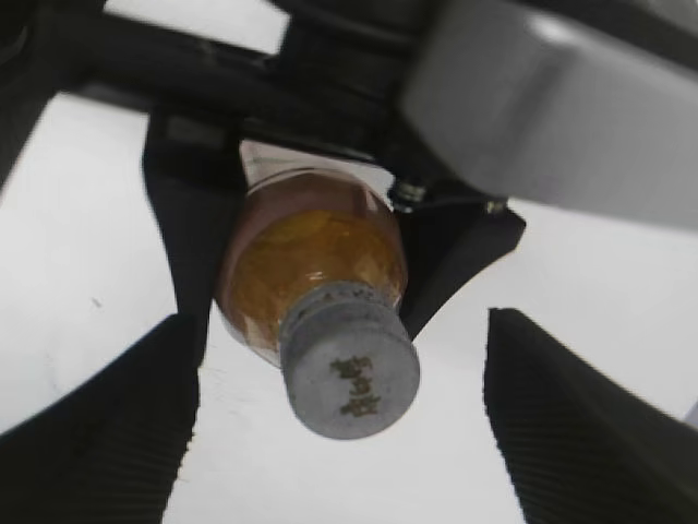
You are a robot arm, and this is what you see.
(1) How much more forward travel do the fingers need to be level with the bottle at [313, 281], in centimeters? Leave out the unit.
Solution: 2
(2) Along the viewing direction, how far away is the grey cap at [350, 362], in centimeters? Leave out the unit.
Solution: 11
